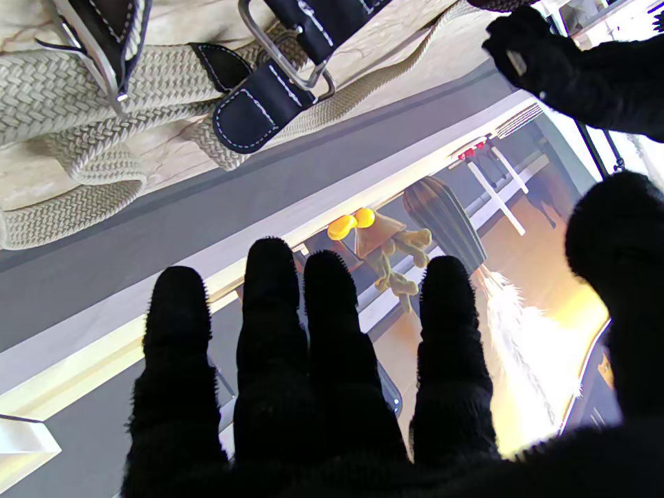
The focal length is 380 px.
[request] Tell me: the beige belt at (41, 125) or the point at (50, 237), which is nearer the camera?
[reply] The beige belt at (41, 125), I think.
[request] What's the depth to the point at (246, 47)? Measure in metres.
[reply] Roughly 0.246 m.
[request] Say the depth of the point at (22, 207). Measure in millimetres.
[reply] It's roughly 300 mm from the lens.
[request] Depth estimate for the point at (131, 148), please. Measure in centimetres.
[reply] The point at (131, 148) sits about 30.4 cm away.
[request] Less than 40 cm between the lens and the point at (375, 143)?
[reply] no
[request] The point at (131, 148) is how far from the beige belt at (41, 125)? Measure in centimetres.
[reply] Straight line: 15.4 cm.
